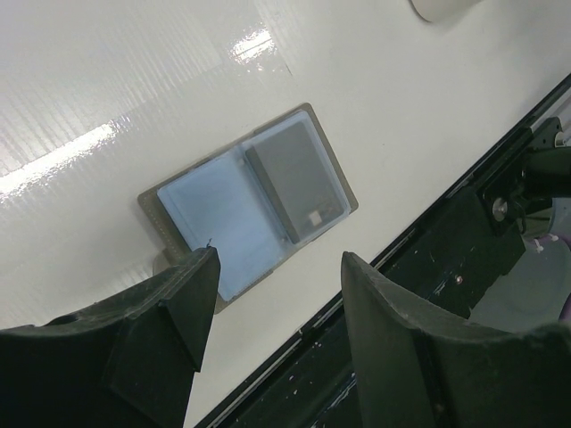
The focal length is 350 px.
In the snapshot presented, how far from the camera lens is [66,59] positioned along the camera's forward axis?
0.689 feet

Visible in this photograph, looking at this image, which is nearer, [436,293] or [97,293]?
[97,293]

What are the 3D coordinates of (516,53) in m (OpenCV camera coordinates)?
(0.283, -0.204, 0.431)

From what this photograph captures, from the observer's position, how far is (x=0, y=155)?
19.8cm

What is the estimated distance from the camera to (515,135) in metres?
0.44

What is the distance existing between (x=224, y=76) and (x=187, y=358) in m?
0.21

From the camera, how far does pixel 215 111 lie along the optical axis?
0.26m

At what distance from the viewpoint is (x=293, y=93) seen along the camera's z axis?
0.28 m

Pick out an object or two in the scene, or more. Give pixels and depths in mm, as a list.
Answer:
- card holder (222, 214): 253 mm

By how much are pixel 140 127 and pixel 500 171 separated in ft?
1.32

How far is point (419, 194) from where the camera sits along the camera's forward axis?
364 mm

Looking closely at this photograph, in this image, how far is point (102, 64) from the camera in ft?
0.72

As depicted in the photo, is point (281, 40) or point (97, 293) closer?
point (97, 293)

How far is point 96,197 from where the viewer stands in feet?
0.73

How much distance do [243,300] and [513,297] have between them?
38.1 centimetres

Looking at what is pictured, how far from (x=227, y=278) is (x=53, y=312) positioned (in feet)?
0.36

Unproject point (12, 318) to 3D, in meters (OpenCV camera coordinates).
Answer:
(-0.164, 0.060, 0.205)

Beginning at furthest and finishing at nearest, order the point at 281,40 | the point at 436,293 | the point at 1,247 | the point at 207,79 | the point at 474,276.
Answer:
the point at 474,276 → the point at 436,293 → the point at 281,40 → the point at 207,79 → the point at 1,247
